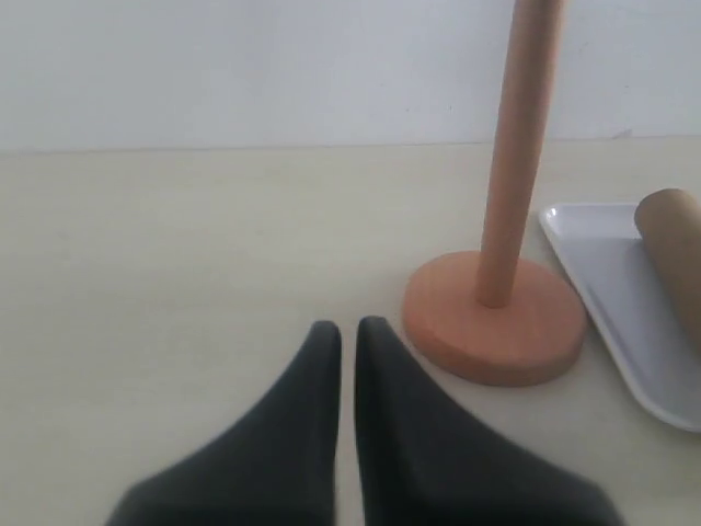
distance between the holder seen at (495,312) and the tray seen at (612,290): 0.116 m.
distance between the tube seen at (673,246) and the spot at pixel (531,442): 0.196 m.
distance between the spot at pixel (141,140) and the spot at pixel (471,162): 0.401 m.
